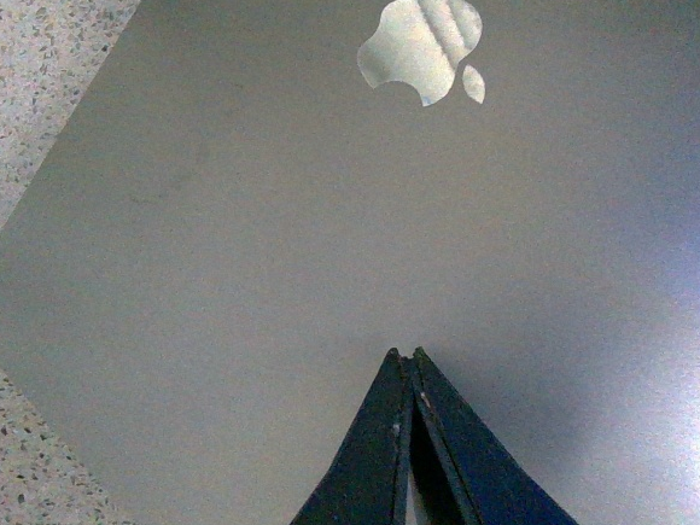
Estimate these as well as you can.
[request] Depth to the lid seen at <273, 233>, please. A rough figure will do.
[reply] 131 millimeters
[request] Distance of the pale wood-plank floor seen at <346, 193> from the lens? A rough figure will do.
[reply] Pale wood-plank floor not visible
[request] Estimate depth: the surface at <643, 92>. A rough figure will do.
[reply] 110 millimeters
